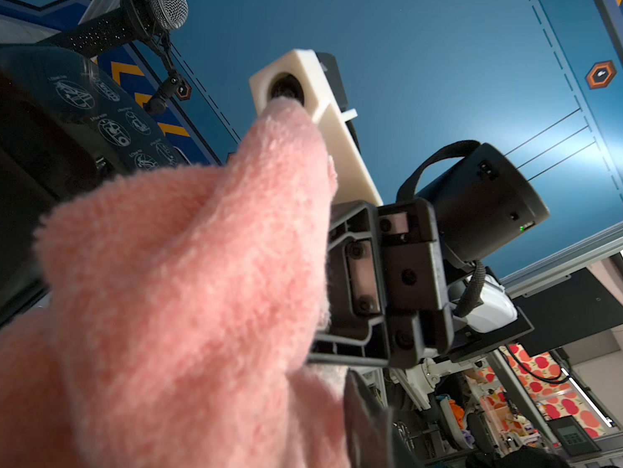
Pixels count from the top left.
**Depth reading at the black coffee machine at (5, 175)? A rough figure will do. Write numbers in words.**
Eighteen centimetres.

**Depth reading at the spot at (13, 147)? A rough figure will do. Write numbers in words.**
Seventeen centimetres.

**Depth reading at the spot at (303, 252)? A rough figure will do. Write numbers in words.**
Seven centimetres.

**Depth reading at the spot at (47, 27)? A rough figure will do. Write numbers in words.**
Fifty-three centimetres.

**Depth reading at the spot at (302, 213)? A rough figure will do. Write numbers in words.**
Seven centimetres.

